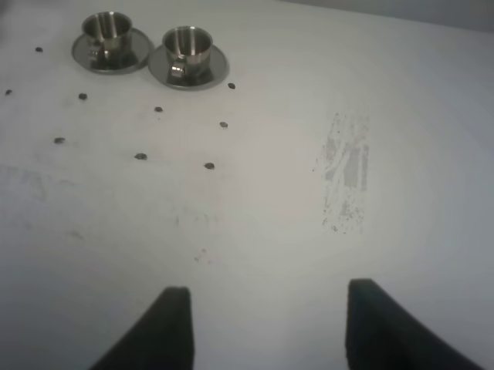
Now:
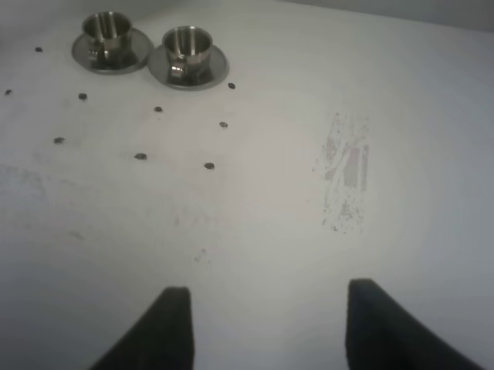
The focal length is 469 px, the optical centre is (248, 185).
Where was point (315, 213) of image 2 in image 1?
[315, 214]
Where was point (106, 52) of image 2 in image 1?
[106, 52]
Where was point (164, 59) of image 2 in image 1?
[164, 59]
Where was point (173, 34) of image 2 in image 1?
[173, 34]
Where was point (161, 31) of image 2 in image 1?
[161, 31]
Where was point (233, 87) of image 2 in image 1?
[233, 87]
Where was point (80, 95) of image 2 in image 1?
[80, 96]
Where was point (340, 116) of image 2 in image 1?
[340, 116]
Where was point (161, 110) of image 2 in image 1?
[161, 110]
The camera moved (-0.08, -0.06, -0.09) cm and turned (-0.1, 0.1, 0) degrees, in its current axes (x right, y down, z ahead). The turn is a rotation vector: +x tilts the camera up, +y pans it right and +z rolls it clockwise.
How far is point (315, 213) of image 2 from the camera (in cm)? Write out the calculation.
In image 1: (315, 214)
Lens distortion: small
Corrected for the turn = (315, 214) rotated by (0.1, -0.1, 0) degrees = (314, 213)
Disparity in x = 314 - 315 = -1 px, too small to triangulate
Depth by eye ≈ 46.2 cm
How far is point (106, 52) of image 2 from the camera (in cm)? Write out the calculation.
In image 1: (106, 52)
Lens distortion: small
Corrected for the turn = (106, 52) rotated by (0.1, -0.1, 0) degrees = (105, 51)
Disparity in x = 105 - 106 = -1 px, too small to triangulate
Depth by eye ≈ 57.1 cm
